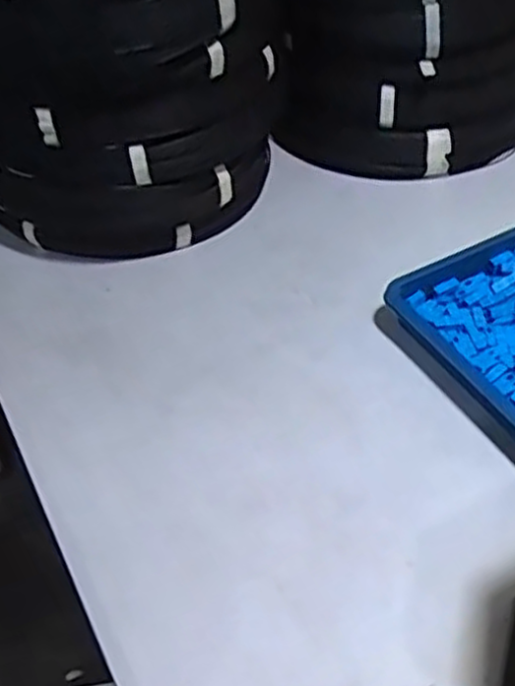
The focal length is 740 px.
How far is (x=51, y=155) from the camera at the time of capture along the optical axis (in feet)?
2.153

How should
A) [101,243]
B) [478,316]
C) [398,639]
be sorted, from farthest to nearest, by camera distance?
1. [101,243]
2. [478,316]
3. [398,639]

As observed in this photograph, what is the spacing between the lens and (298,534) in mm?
513

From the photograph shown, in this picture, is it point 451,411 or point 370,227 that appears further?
point 370,227

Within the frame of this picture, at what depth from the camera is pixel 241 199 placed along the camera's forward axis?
72.3 centimetres

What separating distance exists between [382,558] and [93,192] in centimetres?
38.9

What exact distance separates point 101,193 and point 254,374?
203 millimetres

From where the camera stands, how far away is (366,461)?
555 mm

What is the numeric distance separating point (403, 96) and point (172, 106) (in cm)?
24.9

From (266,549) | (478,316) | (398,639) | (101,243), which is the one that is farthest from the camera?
(101,243)

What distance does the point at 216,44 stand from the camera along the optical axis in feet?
2.019

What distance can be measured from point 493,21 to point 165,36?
13.11 inches

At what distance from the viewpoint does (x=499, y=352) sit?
604 millimetres

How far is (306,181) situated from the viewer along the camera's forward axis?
809mm

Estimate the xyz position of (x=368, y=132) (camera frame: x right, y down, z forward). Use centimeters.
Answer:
(11.3, -20.7, 76.7)

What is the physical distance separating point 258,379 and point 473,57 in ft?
1.287

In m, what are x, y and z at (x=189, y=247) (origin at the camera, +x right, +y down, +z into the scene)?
(-0.062, -0.087, 0.733)

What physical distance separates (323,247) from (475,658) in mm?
422

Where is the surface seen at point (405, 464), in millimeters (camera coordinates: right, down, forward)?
(112, 92, 550)

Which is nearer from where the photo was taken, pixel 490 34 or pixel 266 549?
pixel 266 549

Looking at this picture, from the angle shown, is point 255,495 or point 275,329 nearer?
point 255,495

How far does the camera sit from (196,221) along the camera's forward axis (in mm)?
712

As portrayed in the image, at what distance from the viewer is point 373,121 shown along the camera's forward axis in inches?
29.95
